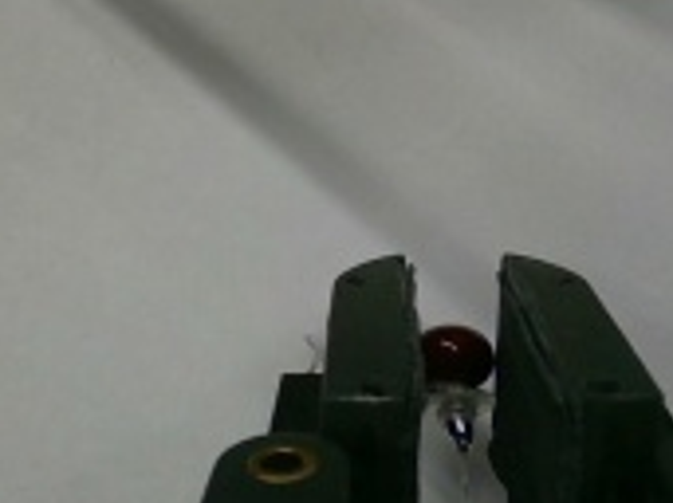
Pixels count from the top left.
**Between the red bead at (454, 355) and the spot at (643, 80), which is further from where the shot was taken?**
The spot at (643, 80).

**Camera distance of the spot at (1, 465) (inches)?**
~4.9 inches.

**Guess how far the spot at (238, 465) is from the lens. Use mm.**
~68 millimetres.

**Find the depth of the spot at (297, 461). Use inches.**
~2.7 inches.

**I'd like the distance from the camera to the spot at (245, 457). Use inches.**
~2.7 inches.

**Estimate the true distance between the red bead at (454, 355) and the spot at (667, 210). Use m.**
~0.060 metres.

